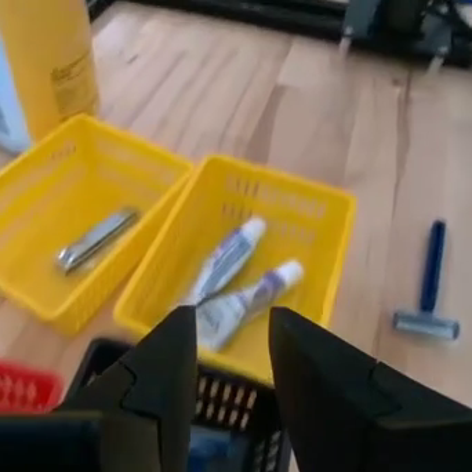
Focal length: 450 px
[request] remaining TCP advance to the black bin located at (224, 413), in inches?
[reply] 4.3 inches
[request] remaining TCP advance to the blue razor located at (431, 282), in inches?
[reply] 8.1 inches
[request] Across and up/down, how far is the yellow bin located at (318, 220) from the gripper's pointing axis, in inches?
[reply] 3.1 inches right / 1.3 inches down
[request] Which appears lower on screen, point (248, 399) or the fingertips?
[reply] point (248, 399)
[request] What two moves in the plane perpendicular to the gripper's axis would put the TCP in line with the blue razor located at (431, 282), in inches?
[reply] 6.4 inches right / 3.0 inches down
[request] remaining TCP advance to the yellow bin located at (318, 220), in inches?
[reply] 8.6 inches
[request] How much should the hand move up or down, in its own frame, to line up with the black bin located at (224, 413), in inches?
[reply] 4.6 inches down
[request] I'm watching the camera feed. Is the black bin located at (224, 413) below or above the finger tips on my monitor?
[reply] below
